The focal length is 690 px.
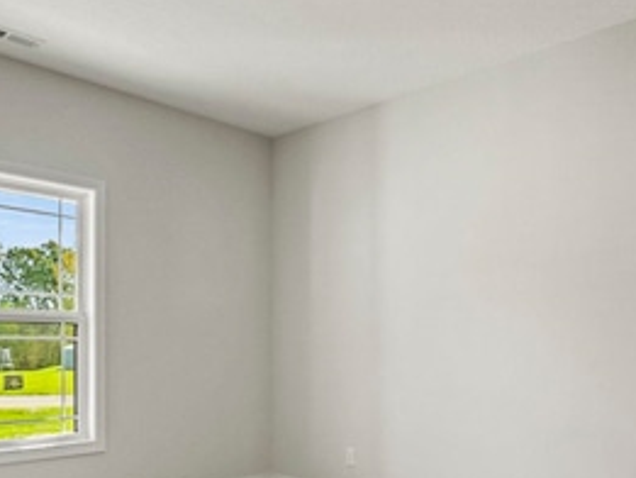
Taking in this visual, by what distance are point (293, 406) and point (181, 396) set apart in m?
0.88

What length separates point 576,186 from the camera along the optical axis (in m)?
3.77

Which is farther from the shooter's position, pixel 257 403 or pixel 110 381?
pixel 257 403

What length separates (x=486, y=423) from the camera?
3.97m

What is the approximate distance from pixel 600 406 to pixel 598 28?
195 cm

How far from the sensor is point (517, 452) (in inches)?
149

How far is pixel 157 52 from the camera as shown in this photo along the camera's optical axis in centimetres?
410

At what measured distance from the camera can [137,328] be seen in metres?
4.56

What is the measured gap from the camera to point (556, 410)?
3653 mm

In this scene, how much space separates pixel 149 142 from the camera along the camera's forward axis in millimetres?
4821

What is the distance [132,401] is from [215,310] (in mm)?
911

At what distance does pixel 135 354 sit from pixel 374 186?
6.41 ft

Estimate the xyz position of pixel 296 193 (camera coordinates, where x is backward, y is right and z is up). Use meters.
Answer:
(-5.37, -0.16, 0.30)

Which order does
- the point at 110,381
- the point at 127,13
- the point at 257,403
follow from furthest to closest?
the point at 257,403 → the point at 110,381 → the point at 127,13

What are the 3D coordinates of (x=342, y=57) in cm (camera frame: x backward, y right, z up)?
(-414, 14, 99)

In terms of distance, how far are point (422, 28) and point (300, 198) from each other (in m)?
1.87

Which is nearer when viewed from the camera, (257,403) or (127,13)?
(127,13)

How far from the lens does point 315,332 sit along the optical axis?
5068 mm

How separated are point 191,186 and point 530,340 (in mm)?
2562

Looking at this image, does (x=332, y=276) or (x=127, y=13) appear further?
(x=332, y=276)

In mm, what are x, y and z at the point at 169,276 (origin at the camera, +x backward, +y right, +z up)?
(-4789, -1012, -285)

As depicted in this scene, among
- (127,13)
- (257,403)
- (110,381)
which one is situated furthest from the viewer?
(257,403)

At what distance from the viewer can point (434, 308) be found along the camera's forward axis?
14.3 feet
